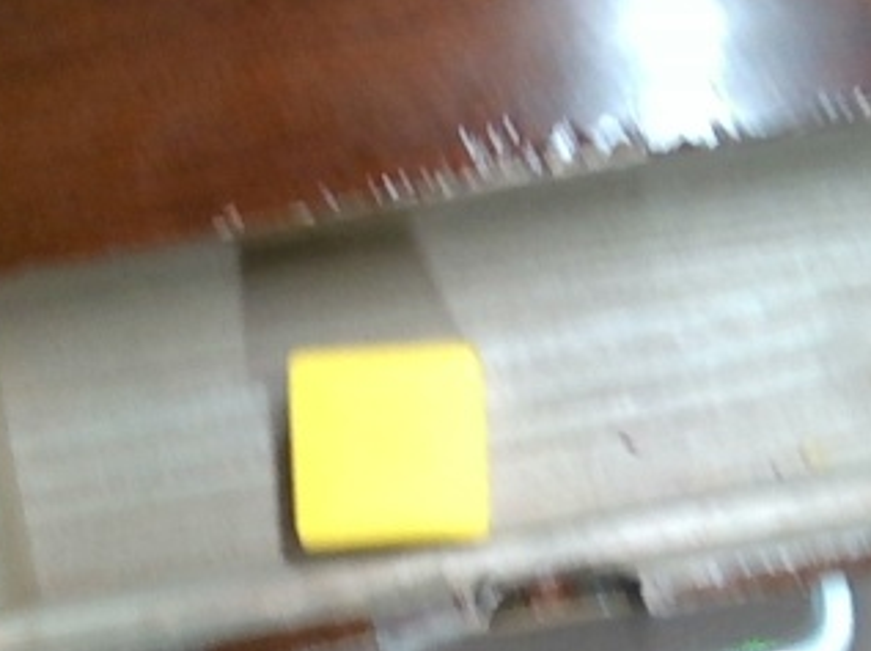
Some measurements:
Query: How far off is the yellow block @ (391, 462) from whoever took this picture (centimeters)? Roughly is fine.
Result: 27 cm.
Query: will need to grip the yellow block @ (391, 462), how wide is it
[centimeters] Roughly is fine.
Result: 5 cm.
